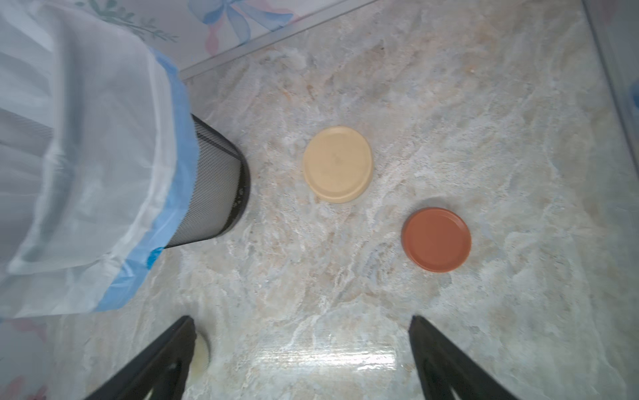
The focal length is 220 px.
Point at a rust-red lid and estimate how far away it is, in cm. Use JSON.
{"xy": [436, 239], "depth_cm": 30.7}
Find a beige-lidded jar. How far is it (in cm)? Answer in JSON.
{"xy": [338, 164], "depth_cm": 25.8}
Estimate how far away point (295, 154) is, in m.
0.394
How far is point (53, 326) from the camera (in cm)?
54.1
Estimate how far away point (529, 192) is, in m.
0.295
